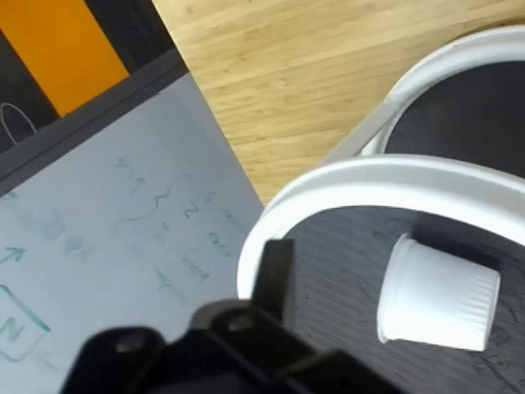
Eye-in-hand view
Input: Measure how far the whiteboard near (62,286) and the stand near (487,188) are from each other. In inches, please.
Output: That's roughly 34.2 inches.
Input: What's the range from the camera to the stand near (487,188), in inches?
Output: Looks like 10.2 inches.
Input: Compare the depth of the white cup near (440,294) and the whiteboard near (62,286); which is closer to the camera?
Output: the white cup
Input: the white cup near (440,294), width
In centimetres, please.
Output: 4.9 centimetres or so.
